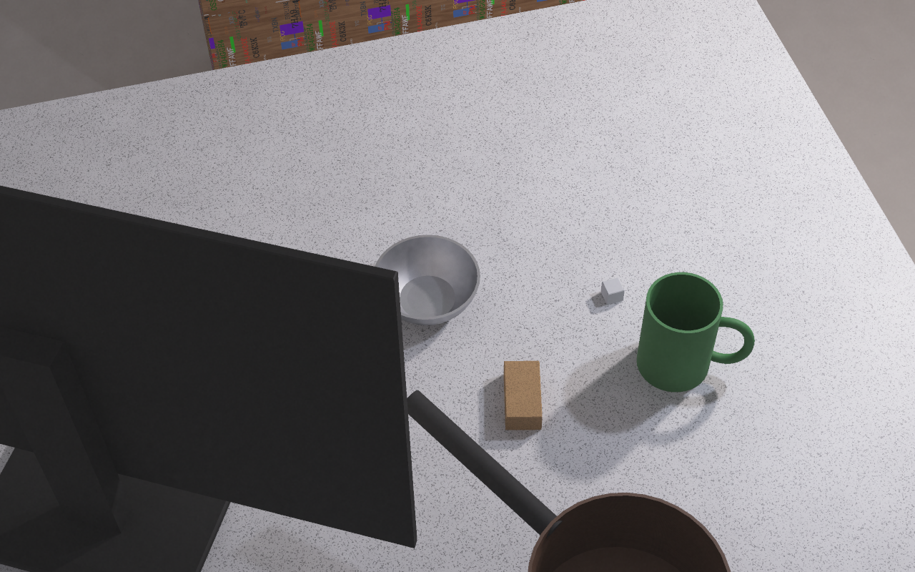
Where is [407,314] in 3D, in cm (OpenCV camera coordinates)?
(-5.0, 2.9, 138.1)

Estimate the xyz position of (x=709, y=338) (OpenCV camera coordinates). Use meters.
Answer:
(0.239, 0.050, 1.312)

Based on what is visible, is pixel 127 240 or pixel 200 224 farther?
pixel 200 224

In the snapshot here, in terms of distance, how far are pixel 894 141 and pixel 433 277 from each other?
1576 millimetres

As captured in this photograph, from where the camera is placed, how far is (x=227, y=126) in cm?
159.9

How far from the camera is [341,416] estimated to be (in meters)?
1.046

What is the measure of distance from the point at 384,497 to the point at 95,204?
1.924 feet

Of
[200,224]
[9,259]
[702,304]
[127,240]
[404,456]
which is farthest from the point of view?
[200,224]

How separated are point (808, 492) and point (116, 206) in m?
0.793

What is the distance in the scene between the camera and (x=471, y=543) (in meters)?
1.271

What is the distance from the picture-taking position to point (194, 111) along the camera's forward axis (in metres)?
1.615

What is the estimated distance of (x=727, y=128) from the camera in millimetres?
1589

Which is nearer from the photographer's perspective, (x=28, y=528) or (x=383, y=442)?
(x=383, y=442)

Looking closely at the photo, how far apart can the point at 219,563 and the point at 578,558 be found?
1.074ft

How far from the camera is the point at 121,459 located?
1210 millimetres

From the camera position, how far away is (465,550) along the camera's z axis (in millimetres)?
1267

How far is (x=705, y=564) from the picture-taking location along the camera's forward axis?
3.932ft

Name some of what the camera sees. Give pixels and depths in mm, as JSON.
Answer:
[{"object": "block", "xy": [612, 291], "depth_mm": 1425}, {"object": "box", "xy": [522, 395], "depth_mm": 1341}]
